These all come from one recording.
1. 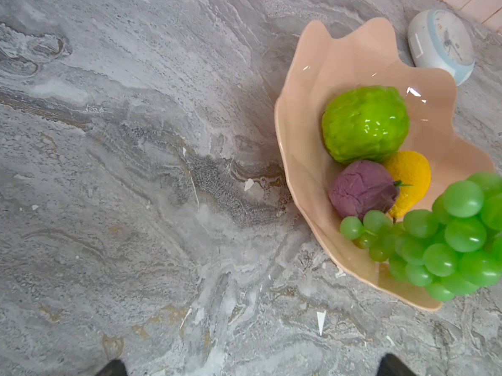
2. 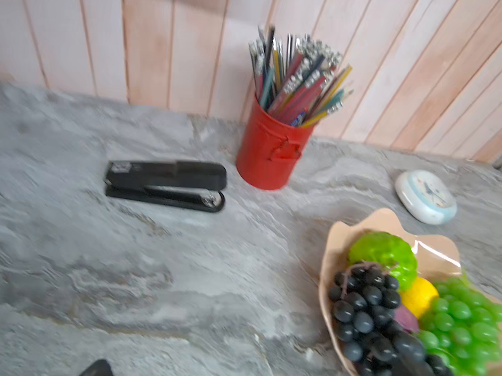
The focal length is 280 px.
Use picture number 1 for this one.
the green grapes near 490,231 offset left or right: Right 13.8cm
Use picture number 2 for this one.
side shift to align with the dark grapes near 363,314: Right 10.7cm
